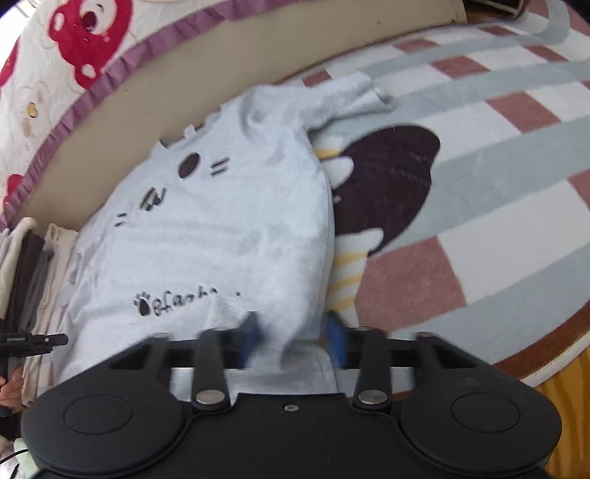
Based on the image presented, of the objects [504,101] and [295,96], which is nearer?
[504,101]

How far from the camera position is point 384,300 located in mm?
165

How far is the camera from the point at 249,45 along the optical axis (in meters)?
0.376

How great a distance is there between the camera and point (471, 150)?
0.186 meters

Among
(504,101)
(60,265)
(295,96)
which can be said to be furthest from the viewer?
(60,265)

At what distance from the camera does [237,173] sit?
30.6 cm

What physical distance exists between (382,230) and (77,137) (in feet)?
2.122

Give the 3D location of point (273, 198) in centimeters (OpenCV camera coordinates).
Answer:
(-1.8, -5.1, 25.3)

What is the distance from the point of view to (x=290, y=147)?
0.277m

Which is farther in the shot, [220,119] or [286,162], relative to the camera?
[220,119]

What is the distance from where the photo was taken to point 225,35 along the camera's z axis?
1.158ft

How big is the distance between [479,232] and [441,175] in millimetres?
59

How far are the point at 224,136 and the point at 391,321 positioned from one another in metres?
0.345

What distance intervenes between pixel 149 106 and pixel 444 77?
51.0cm

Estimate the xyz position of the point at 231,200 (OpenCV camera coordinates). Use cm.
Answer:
(-6.5, -5.6, 28.5)

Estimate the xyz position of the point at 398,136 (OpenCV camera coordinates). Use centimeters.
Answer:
(9.9, -11.0, 23.0)

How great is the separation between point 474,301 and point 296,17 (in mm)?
484

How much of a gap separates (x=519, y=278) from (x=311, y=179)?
181mm

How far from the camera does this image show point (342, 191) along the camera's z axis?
0.741 feet

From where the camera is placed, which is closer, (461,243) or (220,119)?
(461,243)

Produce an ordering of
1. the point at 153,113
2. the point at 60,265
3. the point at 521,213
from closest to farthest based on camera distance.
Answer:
the point at 521,213 → the point at 153,113 → the point at 60,265

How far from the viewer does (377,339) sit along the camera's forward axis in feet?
0.291

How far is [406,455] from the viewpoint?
0.127 feet
